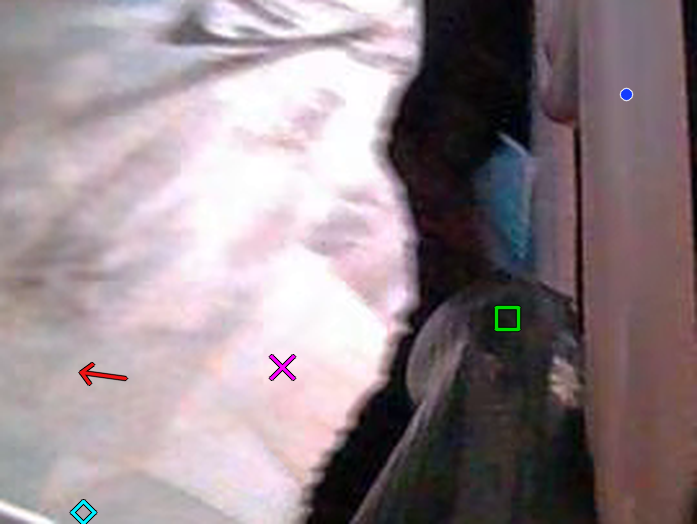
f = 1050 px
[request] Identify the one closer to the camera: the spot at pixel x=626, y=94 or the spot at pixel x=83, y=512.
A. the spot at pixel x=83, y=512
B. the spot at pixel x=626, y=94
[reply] B
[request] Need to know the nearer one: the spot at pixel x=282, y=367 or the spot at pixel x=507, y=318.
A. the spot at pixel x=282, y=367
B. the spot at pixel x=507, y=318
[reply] B
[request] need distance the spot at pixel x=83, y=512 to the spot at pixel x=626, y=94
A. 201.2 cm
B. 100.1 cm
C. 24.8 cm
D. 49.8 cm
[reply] B
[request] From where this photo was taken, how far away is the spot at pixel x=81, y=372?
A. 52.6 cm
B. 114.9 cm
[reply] B
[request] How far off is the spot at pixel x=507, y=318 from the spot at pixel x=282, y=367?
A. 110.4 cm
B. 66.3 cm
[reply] A
